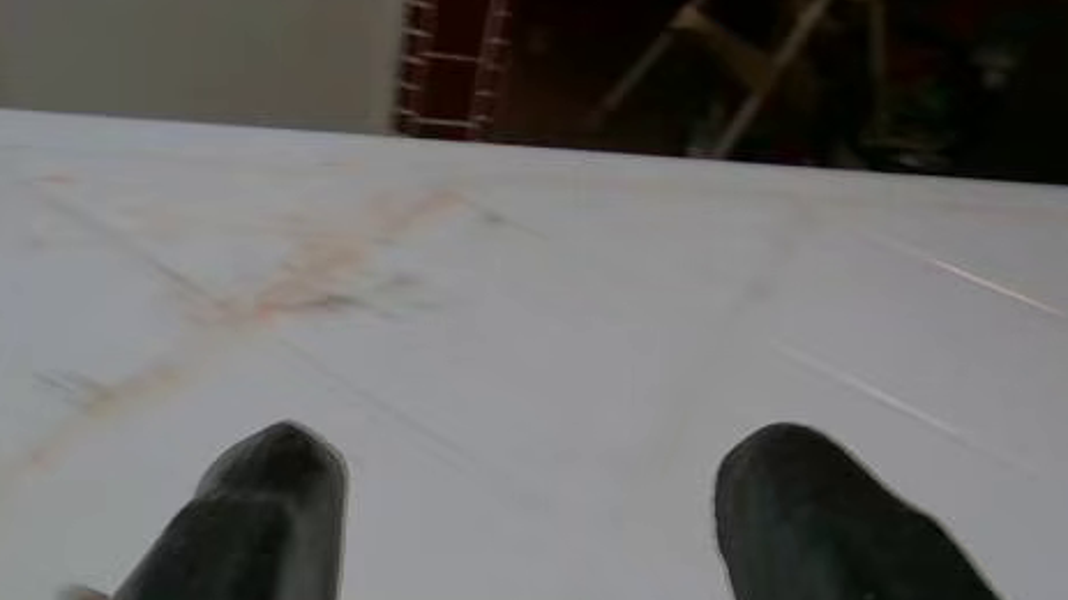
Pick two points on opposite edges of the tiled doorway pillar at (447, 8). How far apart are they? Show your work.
Actual span: about 7.8 cm
Edge pixels: (406, 3), (511, 18)
Span in pixels = sqrt((511 - 406)^2 + (18 - 3)^2) = 106 px
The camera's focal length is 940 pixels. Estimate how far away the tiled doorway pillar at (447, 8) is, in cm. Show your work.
Distance = focal length * actual span / span in pixels = 940 * 7.8 / 106 = 69.2 cm
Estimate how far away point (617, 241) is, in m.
0.322
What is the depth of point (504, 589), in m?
0.187
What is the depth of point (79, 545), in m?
0.178
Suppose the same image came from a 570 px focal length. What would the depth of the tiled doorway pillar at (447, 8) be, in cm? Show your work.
Distance = focal length * actual span / span in pixels = 570 * 7.8 / 106 = 41.9 cm
